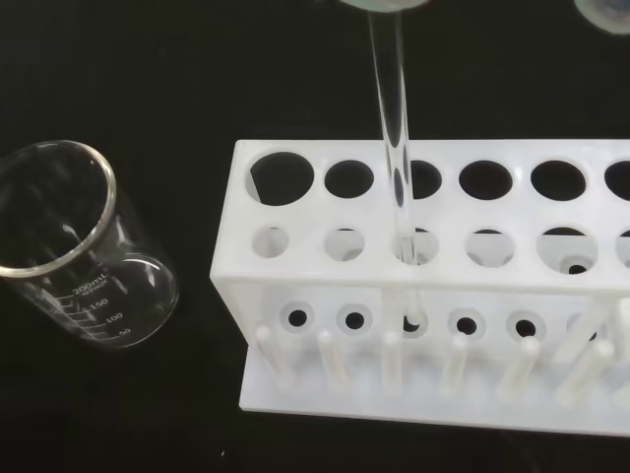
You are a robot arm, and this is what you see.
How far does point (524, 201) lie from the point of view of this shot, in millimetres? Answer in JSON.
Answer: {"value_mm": 245}
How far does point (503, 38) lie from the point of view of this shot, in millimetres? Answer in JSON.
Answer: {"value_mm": 413}
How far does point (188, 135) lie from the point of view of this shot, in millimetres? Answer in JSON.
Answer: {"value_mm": 398}
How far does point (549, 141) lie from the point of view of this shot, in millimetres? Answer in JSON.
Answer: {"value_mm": 259}
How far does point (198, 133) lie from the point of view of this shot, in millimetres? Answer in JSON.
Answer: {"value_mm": 398}
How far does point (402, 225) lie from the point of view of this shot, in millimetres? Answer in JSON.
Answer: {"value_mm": 246}
